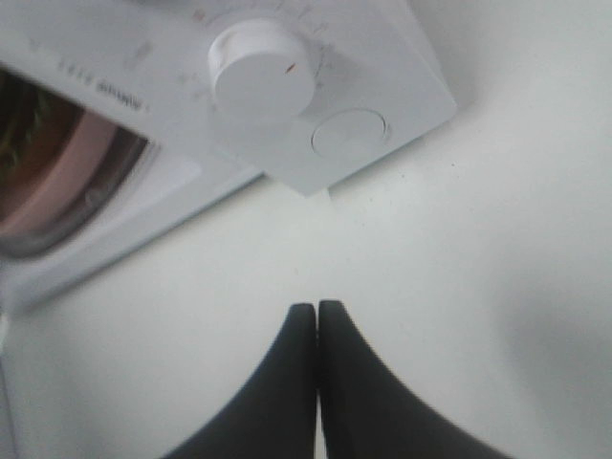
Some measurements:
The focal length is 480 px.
Where along the depth axis is the round button at pixel column 350, row 132, counting from the camera, in millimetres? Return JSON.
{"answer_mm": 225}
i need the depth for pixel column 565, row 412
(in millimetres) Return JSON.
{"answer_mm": 178}
Please compare pixel column 595, row 54 and pixel column 205, row 89 and say which is nearer to the camera. Return JSON.
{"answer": "pixel column 205, row 89"}
Pixel column 60, row 432 or pixel column 313, row 134: which one is nearer the camera? Return JSON.
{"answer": "pixel column 313, row 134"}
I'm checking: pixel column 348, row 310 further than 410 mm from the camera? Return JSON.
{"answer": false}
How far away does pixel column 583, row 335 sit from the point where this was shot, in millimetres? Return JSON.
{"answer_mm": 184}
Let me check the distance from pixel column 348, row 310 to the round button at pixel column 350, row 132. (in millimetres) Return JSON.
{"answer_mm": 88}
Calculate the distance from pixel column 313, row 134 to pixel column 60, row 432. (in millimetres) Return JSON.
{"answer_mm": 264}
